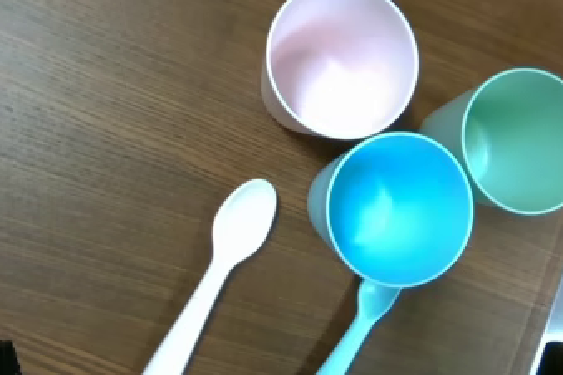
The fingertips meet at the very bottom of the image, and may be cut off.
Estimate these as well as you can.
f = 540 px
The white spoon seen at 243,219 sits on which side of the fingers, left or right?
Left.
How far is the blue cup seen at 391,201 from the end of the gripper fingers (meters)?
~0.251m.
Operator check: the teal cup seen at 517,131 left or right of TCP?
Right.
With 0.4m more along my pointing direction, would I still be short of the teal cup seen at 517,131? (yes/no)
No.
